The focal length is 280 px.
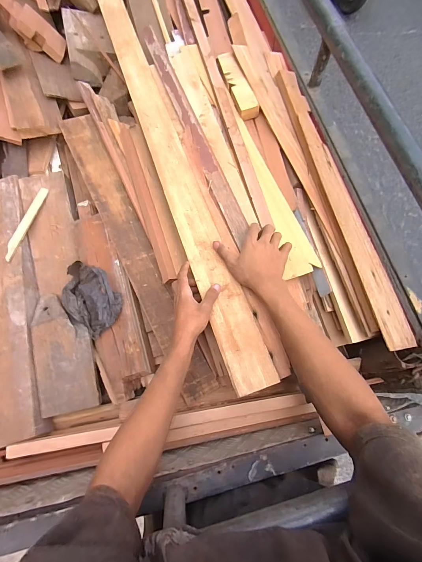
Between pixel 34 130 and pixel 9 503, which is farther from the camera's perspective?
pixel 34 130

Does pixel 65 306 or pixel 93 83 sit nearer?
pixel 65 306

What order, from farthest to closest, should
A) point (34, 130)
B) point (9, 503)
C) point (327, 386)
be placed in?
point (34, 130) > point (9, 503) > point (327, 386)

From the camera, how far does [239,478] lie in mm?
455

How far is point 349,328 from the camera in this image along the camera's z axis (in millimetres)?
602

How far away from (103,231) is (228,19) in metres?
0.77

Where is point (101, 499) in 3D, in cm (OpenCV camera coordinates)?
(-11.7, 23.5, 30.4)

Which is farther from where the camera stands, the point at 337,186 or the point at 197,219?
the point at 337,186

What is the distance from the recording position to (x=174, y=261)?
0.61m

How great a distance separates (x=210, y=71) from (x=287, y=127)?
27.8 cm

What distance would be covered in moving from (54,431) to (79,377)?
0.13 m

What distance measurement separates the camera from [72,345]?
1.969 ft

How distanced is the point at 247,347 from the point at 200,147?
1.548ft

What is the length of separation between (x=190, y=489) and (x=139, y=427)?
16.7cm

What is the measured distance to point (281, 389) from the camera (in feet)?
1.93

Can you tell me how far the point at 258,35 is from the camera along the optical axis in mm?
844

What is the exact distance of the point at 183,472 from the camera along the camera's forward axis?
18.11 inches

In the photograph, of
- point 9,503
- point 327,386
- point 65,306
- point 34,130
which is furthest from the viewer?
point 34,130

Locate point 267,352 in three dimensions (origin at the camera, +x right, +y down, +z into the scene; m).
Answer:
(0.096, 0.122, 0.481)

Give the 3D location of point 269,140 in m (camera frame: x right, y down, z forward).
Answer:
(0.150, -0.361, 0.723)

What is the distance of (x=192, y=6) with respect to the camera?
0.86 meters

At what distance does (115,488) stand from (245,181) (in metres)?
0.59

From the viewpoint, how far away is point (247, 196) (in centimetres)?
62.0
